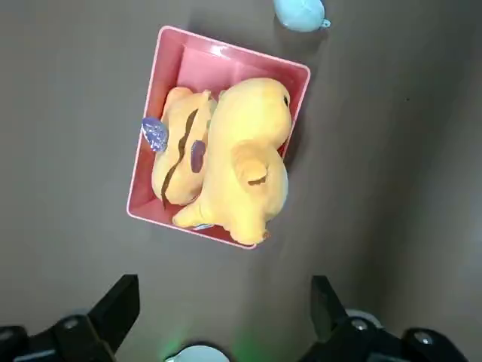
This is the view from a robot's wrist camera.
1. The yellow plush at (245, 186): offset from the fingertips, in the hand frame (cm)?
right 0.8, up 2.0 and forward 22.8
